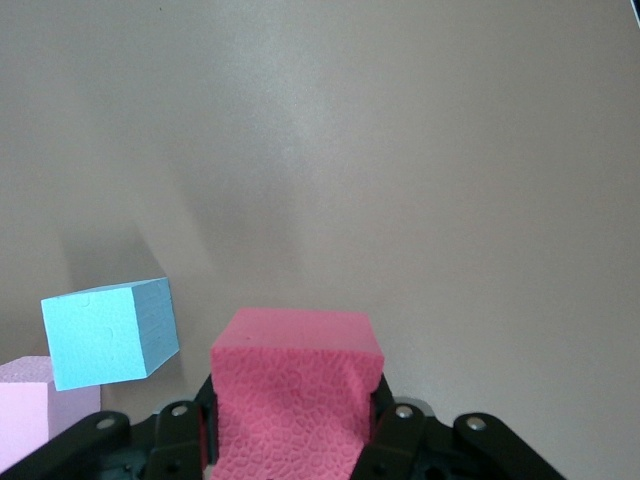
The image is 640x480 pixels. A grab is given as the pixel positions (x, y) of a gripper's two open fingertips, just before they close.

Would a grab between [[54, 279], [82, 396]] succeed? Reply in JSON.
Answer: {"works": false, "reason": "blocked"}

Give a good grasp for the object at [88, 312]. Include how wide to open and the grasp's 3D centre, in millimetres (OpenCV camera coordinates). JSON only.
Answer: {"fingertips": [[107, 267], [129, 384]], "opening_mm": 85, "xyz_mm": [-146, 59, 274]}

